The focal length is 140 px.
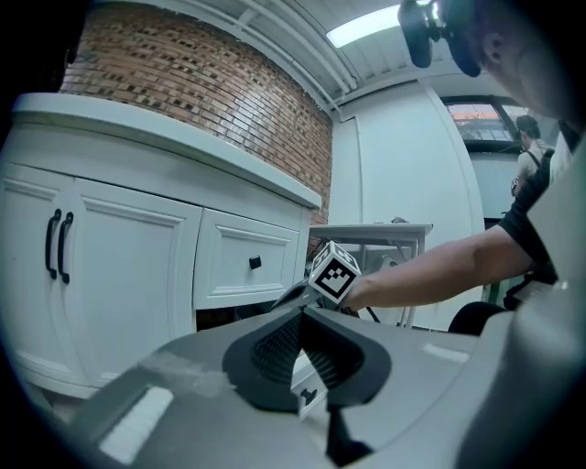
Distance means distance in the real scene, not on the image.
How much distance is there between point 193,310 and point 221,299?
0.07 m

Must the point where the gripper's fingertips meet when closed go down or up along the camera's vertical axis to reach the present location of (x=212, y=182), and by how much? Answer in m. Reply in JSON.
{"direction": "up", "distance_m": 0.171}

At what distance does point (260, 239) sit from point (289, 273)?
0.15 m

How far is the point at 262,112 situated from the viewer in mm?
791

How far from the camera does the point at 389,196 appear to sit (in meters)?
0.96

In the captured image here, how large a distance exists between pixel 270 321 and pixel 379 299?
0.23 metres

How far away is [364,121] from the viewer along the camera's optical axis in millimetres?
1149

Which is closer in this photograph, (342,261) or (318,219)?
(342,261)

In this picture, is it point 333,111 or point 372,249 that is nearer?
point 372,249

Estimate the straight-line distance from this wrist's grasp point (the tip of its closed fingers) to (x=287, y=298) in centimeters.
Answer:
19.7

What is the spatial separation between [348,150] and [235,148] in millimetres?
1389

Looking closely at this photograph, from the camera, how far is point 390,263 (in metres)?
0.60

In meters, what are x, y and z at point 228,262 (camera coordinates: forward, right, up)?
(0.303, -0.156, -0.063)

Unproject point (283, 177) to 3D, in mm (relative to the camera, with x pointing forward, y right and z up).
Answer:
(357, -31, 159)

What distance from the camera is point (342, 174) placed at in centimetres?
126.5

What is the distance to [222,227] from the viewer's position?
0.29m

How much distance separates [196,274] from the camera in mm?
252

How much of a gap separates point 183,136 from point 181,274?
271 mm

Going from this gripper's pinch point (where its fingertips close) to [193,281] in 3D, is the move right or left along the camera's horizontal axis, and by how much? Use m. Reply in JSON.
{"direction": "left", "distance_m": 0.224}

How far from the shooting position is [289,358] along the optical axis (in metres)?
0.08

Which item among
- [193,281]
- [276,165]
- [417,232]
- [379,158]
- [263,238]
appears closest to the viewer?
[193,281]

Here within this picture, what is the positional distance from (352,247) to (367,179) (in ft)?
2.06

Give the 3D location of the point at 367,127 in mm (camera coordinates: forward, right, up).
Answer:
(1127, 758, 1130)

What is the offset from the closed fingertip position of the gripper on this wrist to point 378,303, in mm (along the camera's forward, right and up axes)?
(111, 149, -74)

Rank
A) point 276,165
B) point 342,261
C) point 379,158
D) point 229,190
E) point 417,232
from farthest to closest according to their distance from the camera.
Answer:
point 379,158 → point 276,165 → point 417,232 → point 229,190 → point 342,261

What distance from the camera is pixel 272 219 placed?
38.4 cm

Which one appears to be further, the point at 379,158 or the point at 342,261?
the point at 379,158
